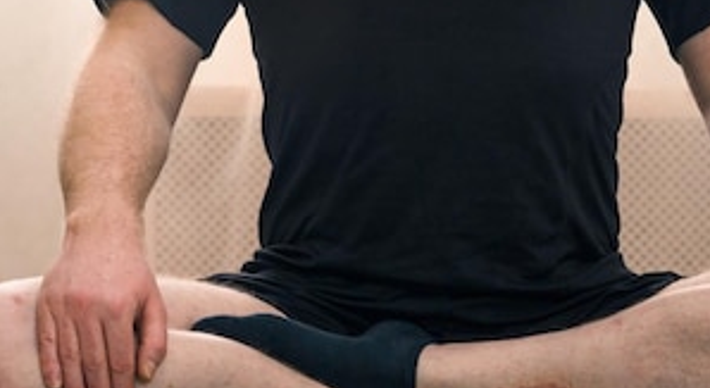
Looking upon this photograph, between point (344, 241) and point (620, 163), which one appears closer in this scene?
point (344, 241)

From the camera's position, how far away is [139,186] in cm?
133

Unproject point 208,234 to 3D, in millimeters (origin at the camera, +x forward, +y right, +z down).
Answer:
(2711, -244, 68)

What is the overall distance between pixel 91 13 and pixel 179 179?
34cm

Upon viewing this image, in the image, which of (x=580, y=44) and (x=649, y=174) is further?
(x=649, y=174)

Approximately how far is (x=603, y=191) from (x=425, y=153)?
18cm

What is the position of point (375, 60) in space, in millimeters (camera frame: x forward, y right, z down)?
(1466, 19, -120)

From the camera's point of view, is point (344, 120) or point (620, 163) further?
point (620, 163)

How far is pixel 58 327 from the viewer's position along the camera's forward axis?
1231mm

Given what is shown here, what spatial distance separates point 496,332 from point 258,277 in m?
0.23

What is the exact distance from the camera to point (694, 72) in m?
1.51

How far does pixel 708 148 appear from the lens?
2.67m

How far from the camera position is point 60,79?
277 cm

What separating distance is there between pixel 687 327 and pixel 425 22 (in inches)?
14.8

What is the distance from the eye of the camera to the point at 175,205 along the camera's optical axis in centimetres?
270

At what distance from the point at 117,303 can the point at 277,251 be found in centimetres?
29

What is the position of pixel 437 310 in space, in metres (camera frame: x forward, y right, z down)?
(1.39, 0.07, 0.10)

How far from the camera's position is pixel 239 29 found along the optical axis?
109 inches

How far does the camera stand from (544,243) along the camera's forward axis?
4.67 feet

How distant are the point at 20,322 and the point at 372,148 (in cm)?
35

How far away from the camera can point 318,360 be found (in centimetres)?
131
